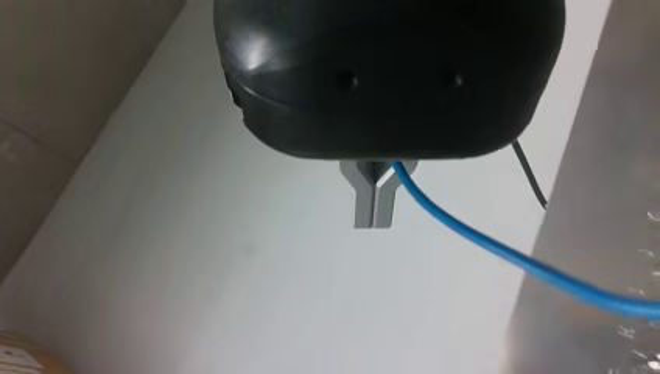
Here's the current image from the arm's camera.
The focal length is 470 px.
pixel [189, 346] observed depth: 1.2 meters
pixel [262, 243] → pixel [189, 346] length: 0.3 meters
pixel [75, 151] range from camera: 2.1 meters
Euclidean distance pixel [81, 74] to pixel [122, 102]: 0.2 meters
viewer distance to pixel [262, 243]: 1.3 meters
